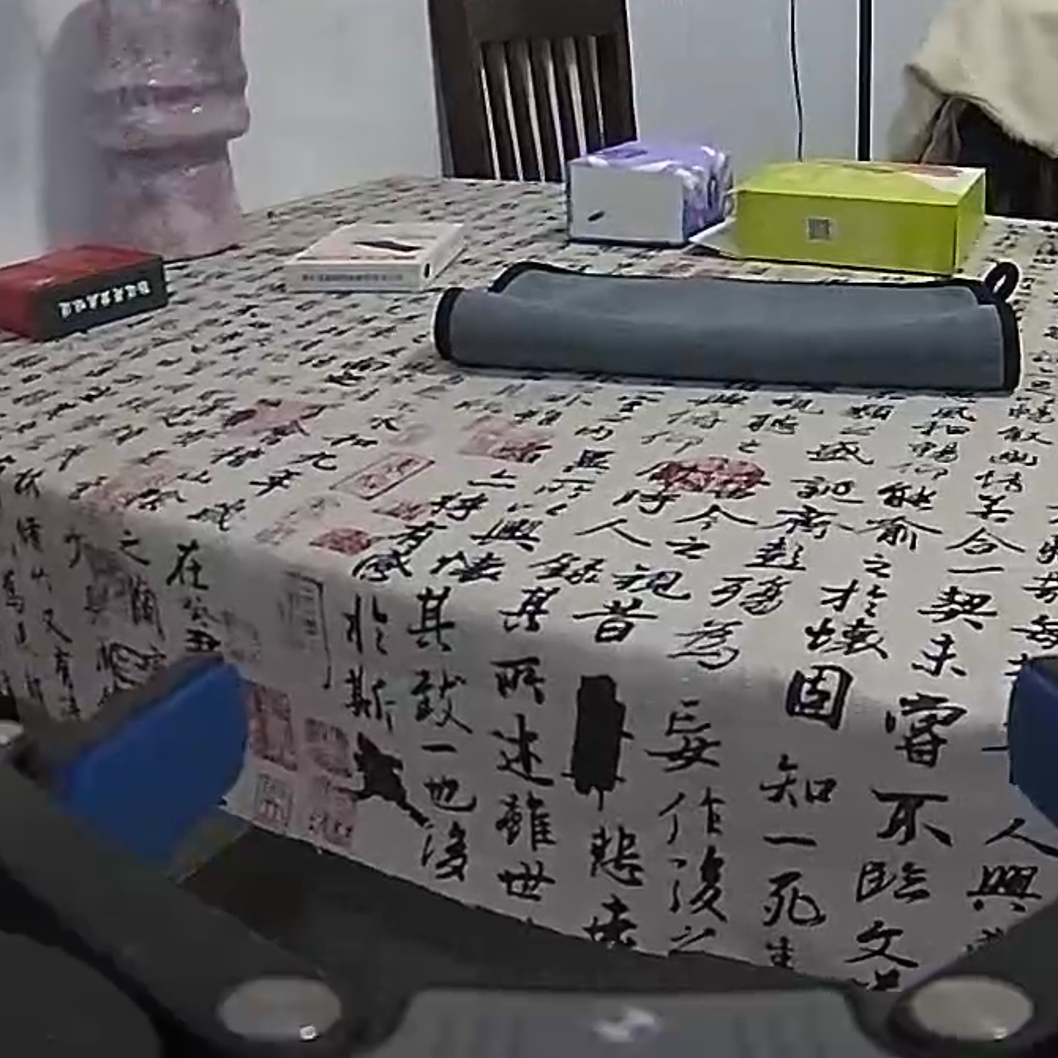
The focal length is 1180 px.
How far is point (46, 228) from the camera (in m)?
0.896
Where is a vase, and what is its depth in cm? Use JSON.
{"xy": [168, 71], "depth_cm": 84.2}
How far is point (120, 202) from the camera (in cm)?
88.7
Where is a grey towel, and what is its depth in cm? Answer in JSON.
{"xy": [553, 321], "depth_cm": 59.3}
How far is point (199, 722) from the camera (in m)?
0.115
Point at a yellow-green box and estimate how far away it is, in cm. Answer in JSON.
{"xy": [844, 213], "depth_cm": 81.7}
